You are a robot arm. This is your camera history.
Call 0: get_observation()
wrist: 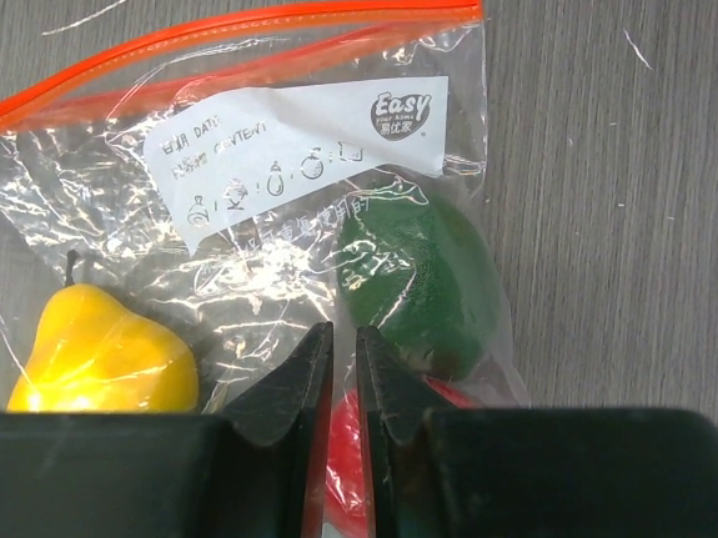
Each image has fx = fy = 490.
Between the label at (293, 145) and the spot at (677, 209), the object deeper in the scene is the spot at (677, 209).
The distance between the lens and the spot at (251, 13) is 251 mm.
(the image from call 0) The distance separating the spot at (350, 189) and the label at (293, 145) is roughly 28 mm.
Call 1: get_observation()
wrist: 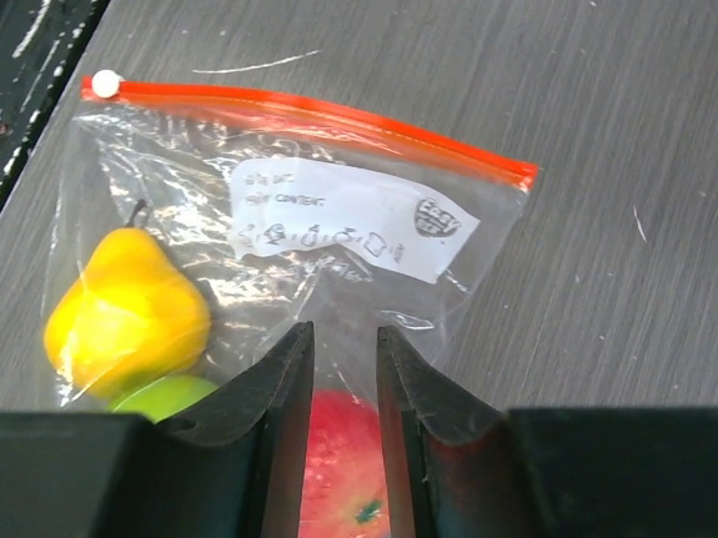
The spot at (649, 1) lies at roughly 356 mm from the camera.
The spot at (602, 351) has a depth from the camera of 328 mm.
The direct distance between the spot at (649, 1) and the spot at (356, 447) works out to 370 mm.
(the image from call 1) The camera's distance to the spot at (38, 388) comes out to 273 mm.
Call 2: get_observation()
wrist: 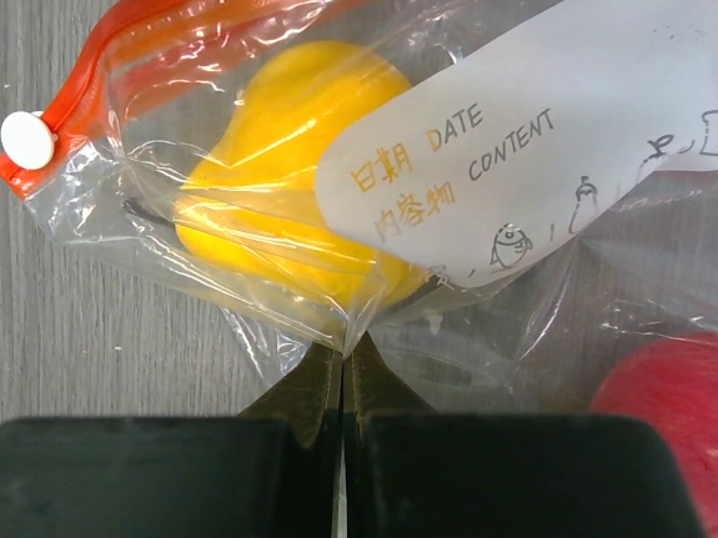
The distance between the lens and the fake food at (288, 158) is 124 mm.
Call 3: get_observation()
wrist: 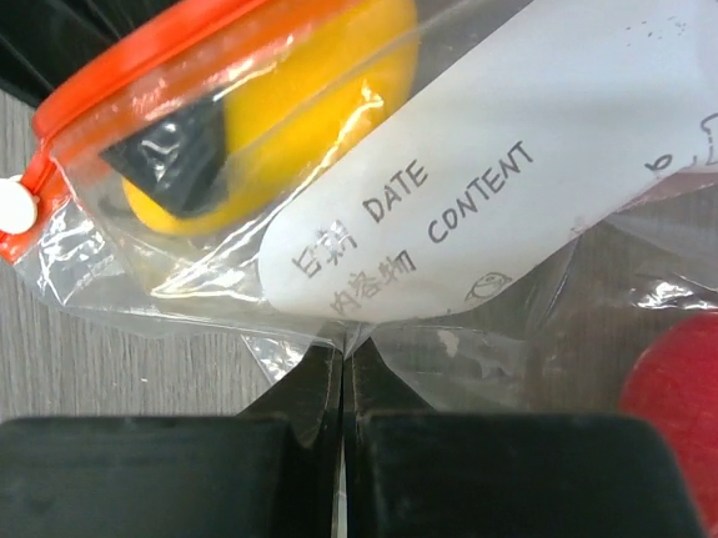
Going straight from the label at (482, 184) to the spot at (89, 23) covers 70 mm.
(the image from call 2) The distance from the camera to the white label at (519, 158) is 102 mm.
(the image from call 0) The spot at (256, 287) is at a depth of 233 mm.
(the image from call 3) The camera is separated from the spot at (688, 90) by 87 mm.
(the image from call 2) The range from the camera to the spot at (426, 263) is 104 mm.
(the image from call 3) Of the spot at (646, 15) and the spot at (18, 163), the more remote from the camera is the spot at (18, 163).
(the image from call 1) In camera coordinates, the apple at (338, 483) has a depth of 223 mm.
